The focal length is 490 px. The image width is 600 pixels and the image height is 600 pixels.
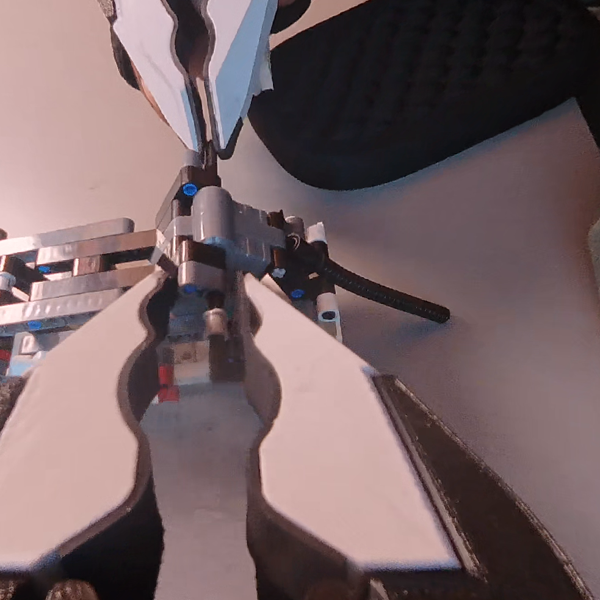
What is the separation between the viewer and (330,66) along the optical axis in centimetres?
30.0

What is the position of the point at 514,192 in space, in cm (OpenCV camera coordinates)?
(9.8, -5.0, 26.7)

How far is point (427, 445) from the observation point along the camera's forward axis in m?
0.085

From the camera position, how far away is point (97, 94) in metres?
0.338

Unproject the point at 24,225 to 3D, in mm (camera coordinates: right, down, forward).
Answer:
(-171, -45, 278)

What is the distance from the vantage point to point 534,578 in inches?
2.63

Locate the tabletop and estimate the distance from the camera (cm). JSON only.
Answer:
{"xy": [20, 64], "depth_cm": 36.8}

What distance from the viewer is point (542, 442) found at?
20.2 centimetres

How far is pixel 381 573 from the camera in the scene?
6.4 centimetres

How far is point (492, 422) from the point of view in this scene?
206mm

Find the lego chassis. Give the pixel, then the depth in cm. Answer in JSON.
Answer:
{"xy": [33, 304], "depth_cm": 16.2}

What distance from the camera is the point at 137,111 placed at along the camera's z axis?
32.5 centimetres
